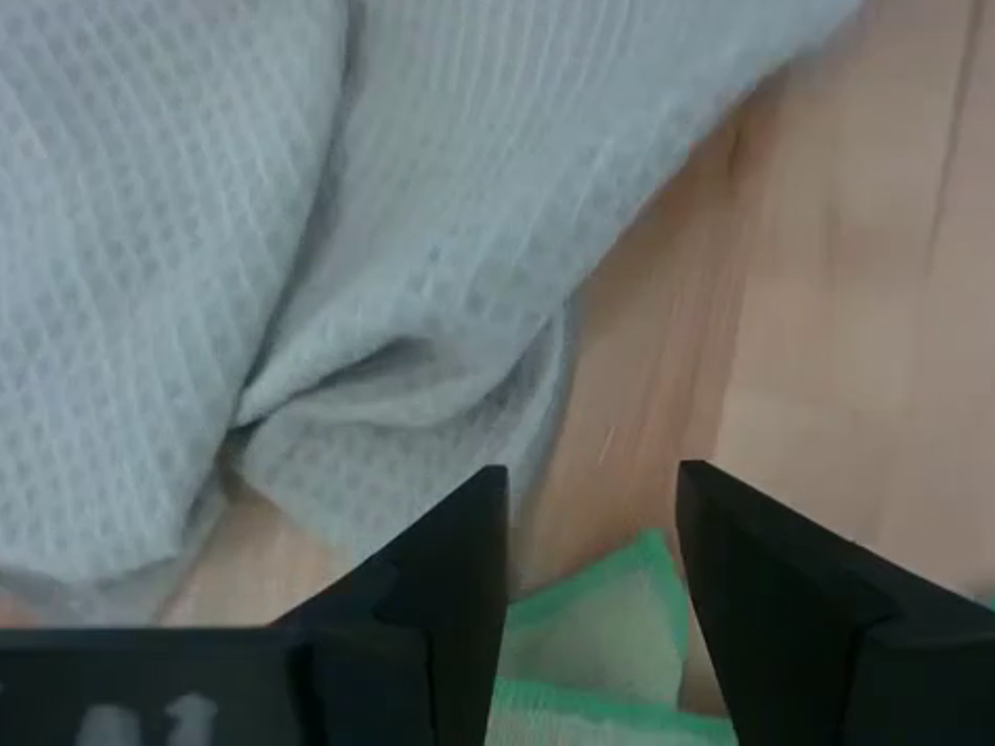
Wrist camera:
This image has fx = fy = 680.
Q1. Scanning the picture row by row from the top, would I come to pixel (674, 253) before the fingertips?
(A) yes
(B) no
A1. A

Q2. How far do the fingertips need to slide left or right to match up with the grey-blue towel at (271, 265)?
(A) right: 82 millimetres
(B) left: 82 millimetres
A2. B

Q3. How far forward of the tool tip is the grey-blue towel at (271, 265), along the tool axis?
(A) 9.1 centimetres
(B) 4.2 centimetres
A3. A

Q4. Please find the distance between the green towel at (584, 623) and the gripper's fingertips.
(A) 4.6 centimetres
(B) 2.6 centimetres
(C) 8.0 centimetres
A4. C

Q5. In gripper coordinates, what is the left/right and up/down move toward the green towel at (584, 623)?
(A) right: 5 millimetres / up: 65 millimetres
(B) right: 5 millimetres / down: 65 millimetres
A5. B

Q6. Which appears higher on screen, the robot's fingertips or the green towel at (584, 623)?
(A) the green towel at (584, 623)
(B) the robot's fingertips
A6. B

